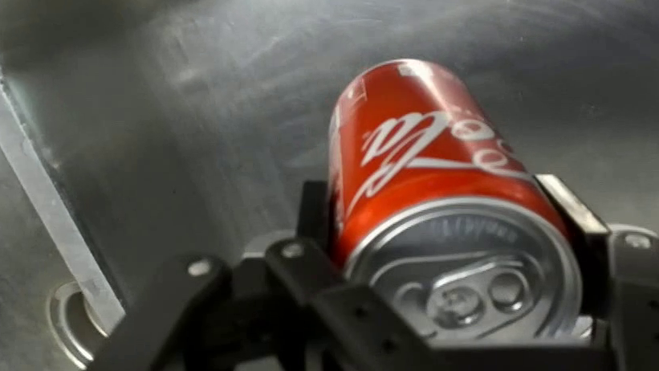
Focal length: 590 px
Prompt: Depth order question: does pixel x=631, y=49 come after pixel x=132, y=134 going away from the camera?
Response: no

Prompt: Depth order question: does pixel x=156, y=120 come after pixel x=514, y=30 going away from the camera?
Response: yes

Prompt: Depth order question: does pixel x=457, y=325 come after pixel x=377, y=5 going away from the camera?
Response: no

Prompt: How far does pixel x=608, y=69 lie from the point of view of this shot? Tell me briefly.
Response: Roughly 31.0 cm.

